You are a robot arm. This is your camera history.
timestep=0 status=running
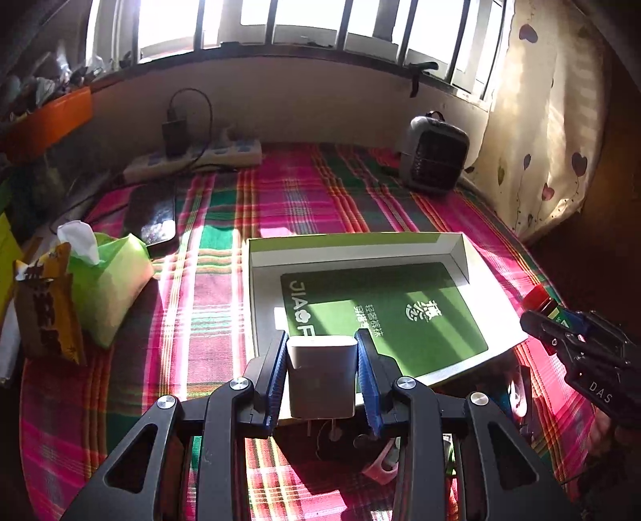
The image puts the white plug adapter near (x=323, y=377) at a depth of 104 mm.
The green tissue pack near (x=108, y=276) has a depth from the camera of 142 mm.
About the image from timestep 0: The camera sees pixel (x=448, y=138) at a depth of 321 mm.
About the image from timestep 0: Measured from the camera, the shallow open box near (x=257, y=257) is 217 mm away.
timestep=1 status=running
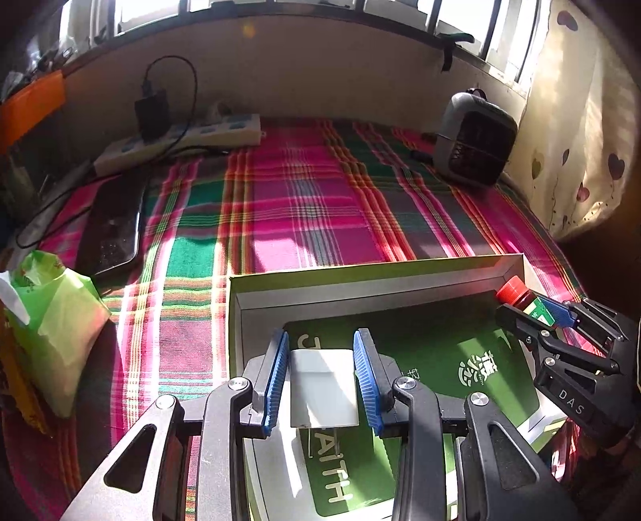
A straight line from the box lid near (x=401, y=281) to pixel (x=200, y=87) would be 399 mm long.
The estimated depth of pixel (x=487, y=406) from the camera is 58 mm.
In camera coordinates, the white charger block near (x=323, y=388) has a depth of 106 mm.
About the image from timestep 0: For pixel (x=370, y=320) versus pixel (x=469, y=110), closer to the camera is pixel (x=370, y=320).
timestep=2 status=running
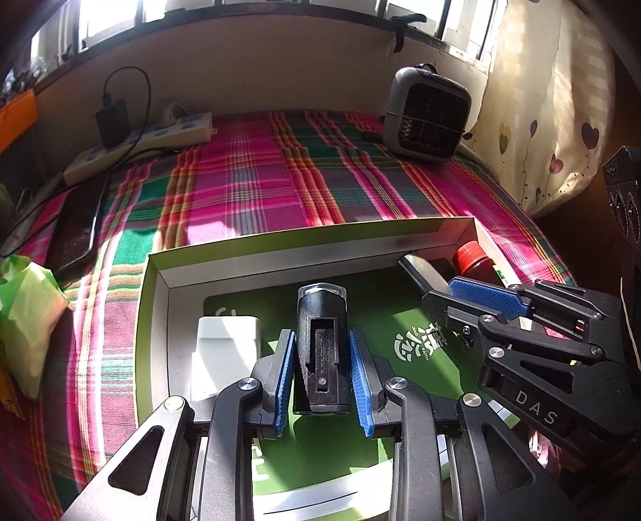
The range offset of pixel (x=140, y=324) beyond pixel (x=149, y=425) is 43 mm.
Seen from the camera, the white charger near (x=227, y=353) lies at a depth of 105 mm.
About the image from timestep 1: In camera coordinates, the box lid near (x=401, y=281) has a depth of 153 mm.
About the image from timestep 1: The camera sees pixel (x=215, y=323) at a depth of 140 mm.
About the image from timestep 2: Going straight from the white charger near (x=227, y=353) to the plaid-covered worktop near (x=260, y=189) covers 160 mm.
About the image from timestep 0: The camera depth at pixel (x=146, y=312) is 178 mm.
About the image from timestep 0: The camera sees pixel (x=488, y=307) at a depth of 222 mm.
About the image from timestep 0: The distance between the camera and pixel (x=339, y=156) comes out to 450 mm.
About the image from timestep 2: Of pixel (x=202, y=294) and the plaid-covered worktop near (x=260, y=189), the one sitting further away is the plaid-covered worktop near (x=260, y=189).
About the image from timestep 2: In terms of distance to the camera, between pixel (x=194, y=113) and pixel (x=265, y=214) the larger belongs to pixel (x=194, y=113).
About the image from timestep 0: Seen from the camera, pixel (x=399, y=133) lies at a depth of 489 mm.
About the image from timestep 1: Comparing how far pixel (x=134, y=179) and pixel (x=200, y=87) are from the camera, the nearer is pixel (x=134, y=179).
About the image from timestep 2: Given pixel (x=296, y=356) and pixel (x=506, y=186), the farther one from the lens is pixel (x=506, y=186).
